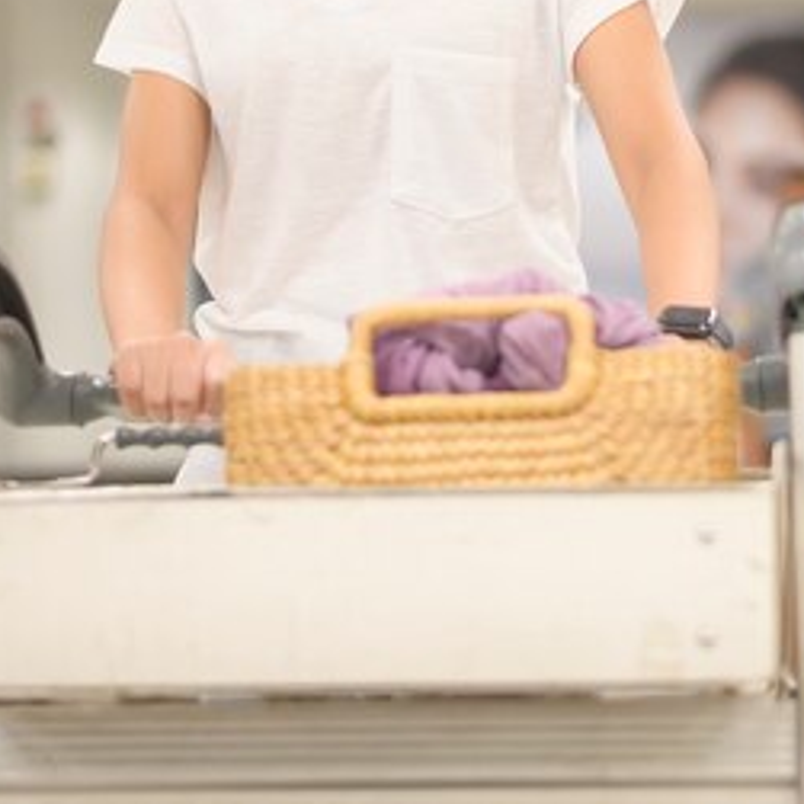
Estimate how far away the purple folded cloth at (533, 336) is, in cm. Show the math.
Edges: (374, 338), (659, 328)
True size ≈ 16.5 cm
Size in the image = √((659 − 374)² + (338 − 328)²) = 285 px
Focal length ≈ 2580 px
Distance = focal length × true size / size in the image = 2580 × 16.5 / 285 = 149.4 cm
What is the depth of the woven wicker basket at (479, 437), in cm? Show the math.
Edges: (220, 395), (742, 395)
True size ≈ 29.2 cm
Size in the image = 742 − 220 = 522 px
Distance = focal length × true size / size in the image = 2580 × 29.2 / 522 = 144.3 cm
